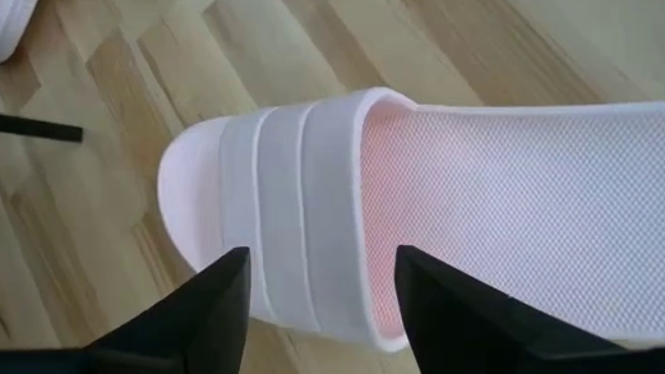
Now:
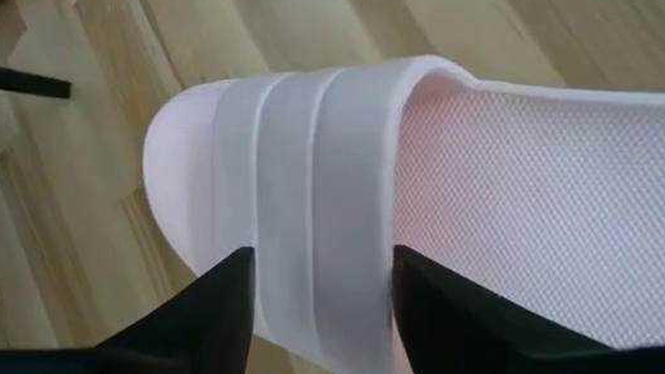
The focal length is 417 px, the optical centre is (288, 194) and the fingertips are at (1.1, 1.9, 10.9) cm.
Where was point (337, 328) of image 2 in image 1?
[330, 300]
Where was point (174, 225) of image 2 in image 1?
[186, 239]
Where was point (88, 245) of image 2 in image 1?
[100, 272]
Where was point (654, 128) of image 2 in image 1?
[557, 133]
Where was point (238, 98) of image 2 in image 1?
[238, 127]
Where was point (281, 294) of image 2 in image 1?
[282, 276]
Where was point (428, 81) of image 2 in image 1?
[378, 107]
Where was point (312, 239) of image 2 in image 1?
[304, 237]
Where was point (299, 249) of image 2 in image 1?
[295, 246]
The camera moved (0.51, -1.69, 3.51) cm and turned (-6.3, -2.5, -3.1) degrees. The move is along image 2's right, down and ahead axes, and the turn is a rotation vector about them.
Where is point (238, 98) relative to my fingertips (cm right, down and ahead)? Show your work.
In image 1: (238, 127)
Lens distortion: small
Without the rotation = (238, 127) rotated by (6.3, 2.5, 3.1) degrees = (260, 77)
Parallax in x = 260 − 238 = 22 px
Pixels from centre = 260 − 288 = -28 px
Depth = (focal length × move right − pixels from centre × move ahead) / parallax = (417 × 0.51 − (-28) × 3.51) / 22 = (212.67 − (-98.28)) / 22 = 310.95 / 22 = 14.1 cm
Right of the camera = (x − centre x) × depth / focal length = (238 − 288) × 14.1 / 417 = -1.7 cm
Down from the camera = (y − centre y) × depth / focal length = (98 − 194) × 14.1 / 417 = -3.2 cm
From the fingertips = (right, down, depth) − fingertips = (-1.7, -3.2, 14.1) − (1.1, 1.9, 10.9) = (-2.8, -5.1, 3.2) cm
Between the fingers? no
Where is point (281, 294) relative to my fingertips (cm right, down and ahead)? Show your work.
In image 1: (282, 276)
Lens distortion: small
Without the rotation = (282, 276) rotated by (6.3, 2.5, 3.1) degrees = (297, 229)
Parallax in y = 229 − 294 = -65 px
Pixels from centre = 229 − 194 = 35 px
Depth = (focal length × move down − pixels from centre × move ahead) / parallax = (417 × (-1.69) − 35 × 3.51) / (-65) = (-704.73 − 122.85) / (-65) = -827.58 / (-65) = 12.7 cm
Right of the camera = (x − centre x) × depth / focal length = (281 − 288) × 12.7 / 417 = -0.2 cm
Down from the camera = (y − centre y) × depth / focal length = (294 − 194) × 12.7 / 417 = 3.0 cm
From the fingertips = (right, down, depth) − fingertips = (-0.2, 3.0, 12.7) − (1.1, 1.9, 10.9) = (-1.3, 1.1, 1.8) cm
Between the fingers? maybe
